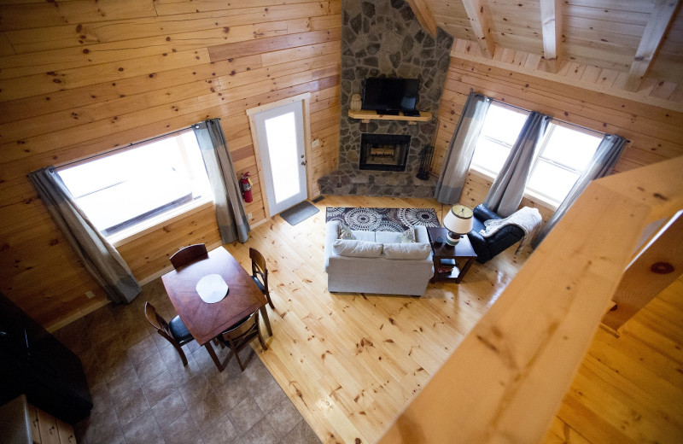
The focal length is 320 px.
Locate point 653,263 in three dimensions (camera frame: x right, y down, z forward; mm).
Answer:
(1233, 164, 1247)

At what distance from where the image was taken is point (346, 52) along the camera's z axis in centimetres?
495

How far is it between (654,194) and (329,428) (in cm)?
327

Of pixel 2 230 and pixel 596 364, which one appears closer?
pixel 596 364

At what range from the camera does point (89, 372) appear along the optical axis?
3.50 m

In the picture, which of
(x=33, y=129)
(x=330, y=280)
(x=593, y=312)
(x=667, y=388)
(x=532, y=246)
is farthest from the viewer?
(x=532, y=246)

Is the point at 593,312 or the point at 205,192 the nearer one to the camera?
the point at 593,312

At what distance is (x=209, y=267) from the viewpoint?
143 inches

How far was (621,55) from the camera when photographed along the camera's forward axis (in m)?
3.44

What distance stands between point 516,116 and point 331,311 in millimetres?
4184

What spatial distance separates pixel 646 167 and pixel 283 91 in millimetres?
4329

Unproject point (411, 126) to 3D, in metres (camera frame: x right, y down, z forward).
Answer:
(1.27, -1.73, 5.75)

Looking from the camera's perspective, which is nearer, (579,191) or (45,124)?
(45,124)

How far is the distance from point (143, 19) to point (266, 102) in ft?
5.47

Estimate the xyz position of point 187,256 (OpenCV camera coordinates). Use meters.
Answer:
(-1.80, 0.40, 3.69)

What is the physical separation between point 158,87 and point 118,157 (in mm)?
1721

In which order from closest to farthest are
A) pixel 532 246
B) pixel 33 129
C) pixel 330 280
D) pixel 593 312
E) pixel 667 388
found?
pixel 593 312 < pixel 667 388 < pixel 33 129 < pixel 330 280 < pixel 532 246

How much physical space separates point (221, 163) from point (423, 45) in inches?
142

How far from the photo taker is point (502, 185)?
198 inches

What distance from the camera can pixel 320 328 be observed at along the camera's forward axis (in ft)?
13.1

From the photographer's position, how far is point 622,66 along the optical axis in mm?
3584

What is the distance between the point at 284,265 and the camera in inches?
188

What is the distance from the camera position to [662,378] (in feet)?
4.00
